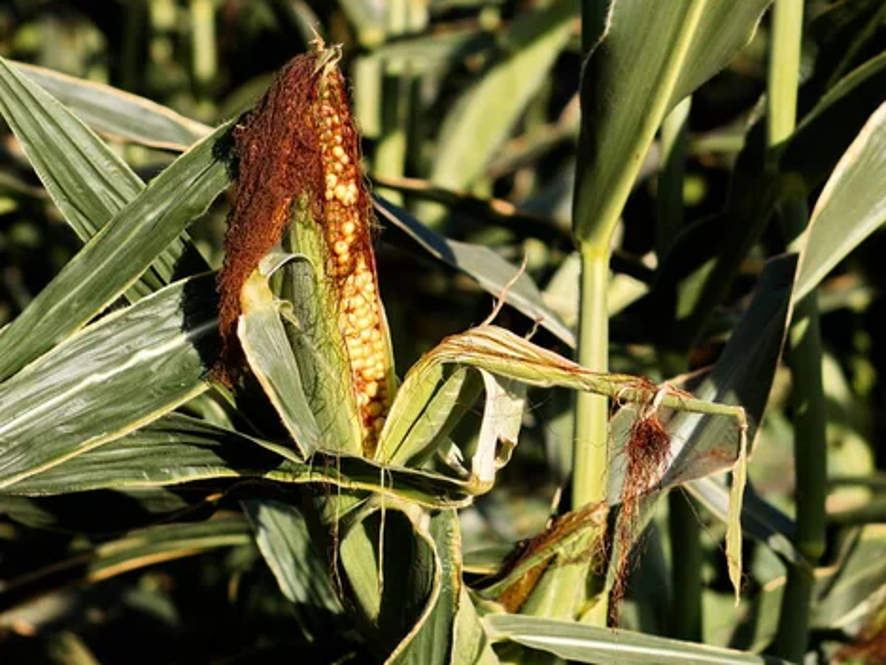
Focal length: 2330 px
> With the gripper opened to 0.029 m, will the corn cob located at (337, 204) fit between the fingers? Reply YES or NO.
NO
> Check the length of the corn cob located at (337, 204). Tell me briefly.
Somewhere around 0.164 m.
> I need the width of the green stalk located at (596, 361). Tell me briefly.
Around 0.017 m across.
> What is the depth value of the green stalk located at (596, 361)? Tell me briefly.
Depth: 1.110 m.
